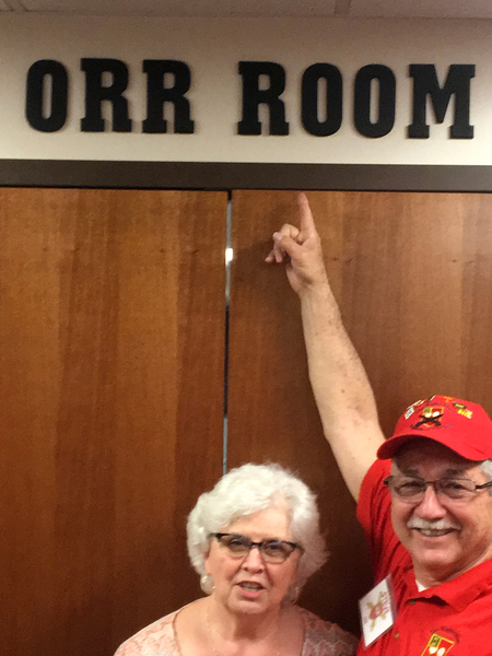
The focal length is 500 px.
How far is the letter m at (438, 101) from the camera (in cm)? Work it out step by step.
Endpoints: (451, 64), (451, 138)
Real size ≈ 22.9 cm
Size in the image = 138 - 64 = 74 px
Depth = focal length · real size / size in the image = 500 · 22.9 / 74 = 154.7 cm
